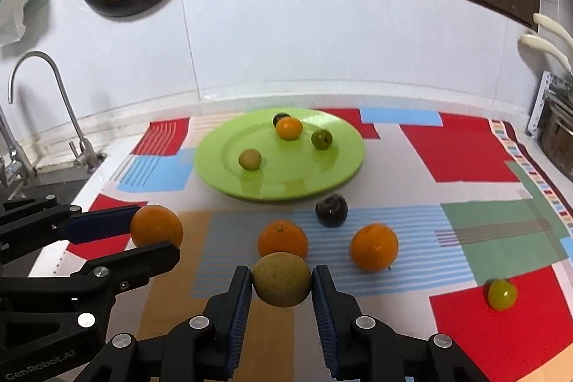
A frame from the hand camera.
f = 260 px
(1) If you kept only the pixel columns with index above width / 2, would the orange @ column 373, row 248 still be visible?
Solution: yes
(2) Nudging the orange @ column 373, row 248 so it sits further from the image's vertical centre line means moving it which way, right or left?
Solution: right
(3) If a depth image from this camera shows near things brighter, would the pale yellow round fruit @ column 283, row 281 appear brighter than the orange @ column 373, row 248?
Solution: yes
